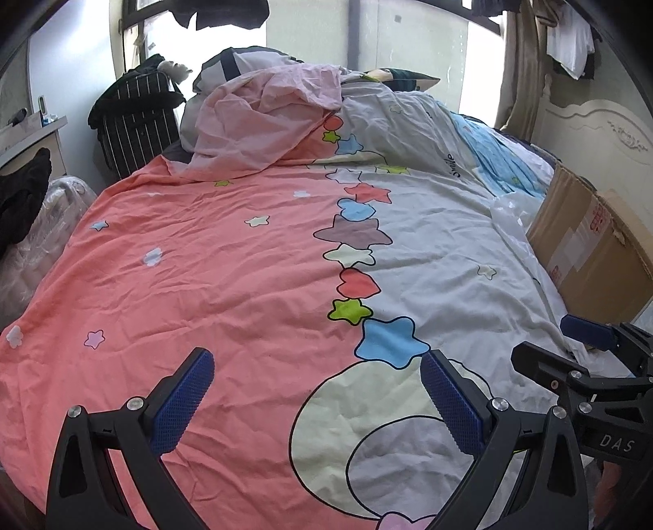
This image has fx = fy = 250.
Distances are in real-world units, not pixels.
How much distance lies between point (249, 457) and point (448, 216), point to point?
roughly 16.6 inches

which of point (388, 100) and point (249, 457) does the camera see from farther away
point (388, 100)

Please verify whether the lens is less than 4 inches from point (333, 378). Reply YES or NO.
NO

Based on this photo, what's the distance between point (300, 309) and point (333, 378)?
roughly 2.8 inches

In this picture, how far from the camera is point (448, 216)?
roughly 14.5 inches

What is the Euclidean distance between point (388, 100) and point (452, 300)?
roughly 20.0 inches

